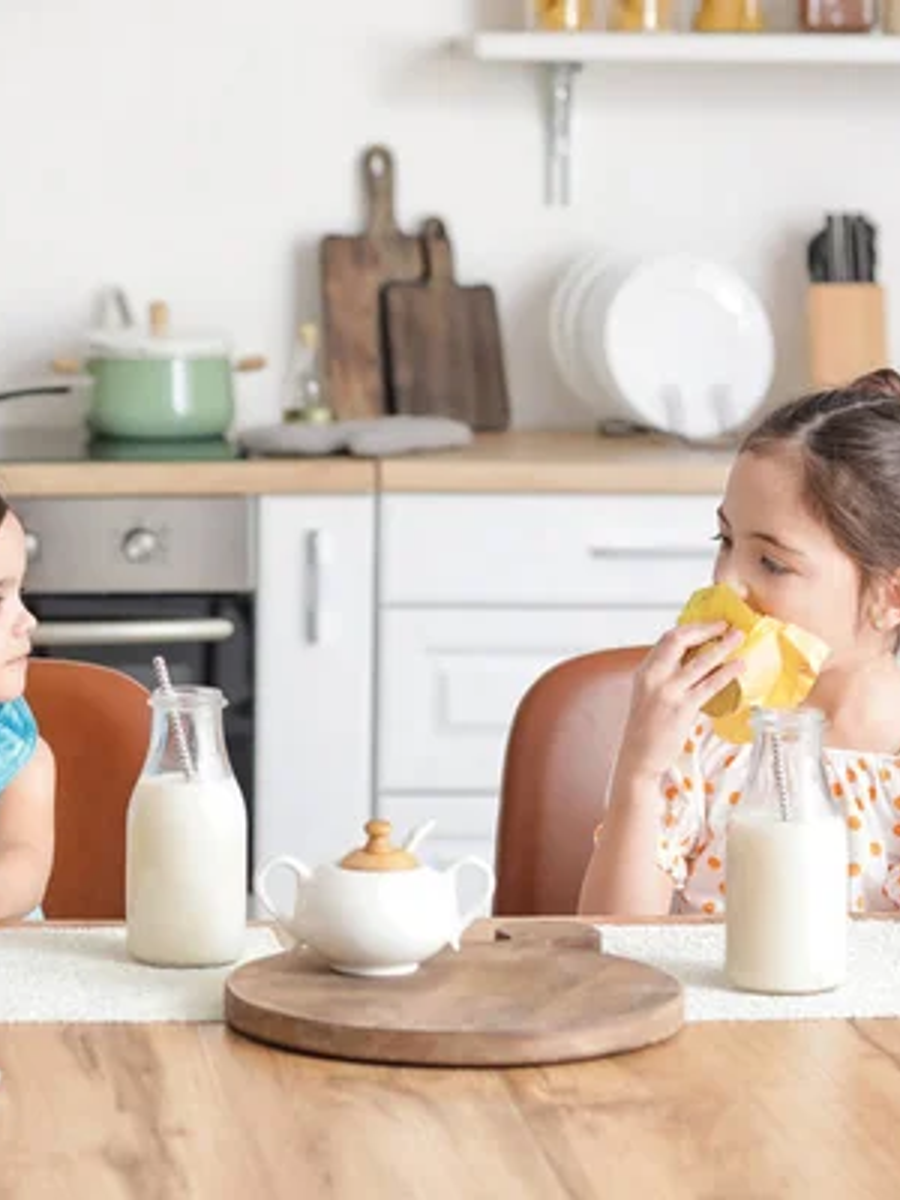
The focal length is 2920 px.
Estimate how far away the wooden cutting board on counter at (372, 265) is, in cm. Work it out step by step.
Opposite edges: (372, 144), (372, 417)
Real span ~ 39.3 cm
Span in the image = 417 - 144 = 273 px
Depth = focal length * real span / span in the image = 2920 * 39.3 / 273 = 420.4 cm
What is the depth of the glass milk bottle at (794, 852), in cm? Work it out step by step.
Opposite edges: (787, 711), (787, 996)
Real span ~ 17.1 cm
Span in the image = 996 - 711 = 285 px
Depth = focal length * real span / span in the image = 2920 * 17.1 / 285 = 175.2 cm
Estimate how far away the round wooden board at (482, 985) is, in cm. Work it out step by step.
Opposite edges: (233, 1031), (674, 979)
Real span ~ 25.0 cm
Span in the image = sqrt((674 - 233)**2 + (1031 - 979)**2) = 444 px
Depth = focal length * real span / span in the image = 2920 * 25.0 / 444 = 164.4 cm
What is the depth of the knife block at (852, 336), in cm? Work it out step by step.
Opposite edges: (837, 282), (837, 387)
Real span ~ 15.0 cm
Span in the image = 387 - 282 = 105 px
Depth = focal length * real span / span in the image = 2920 * 15.0 / 105 = 417.1 cm
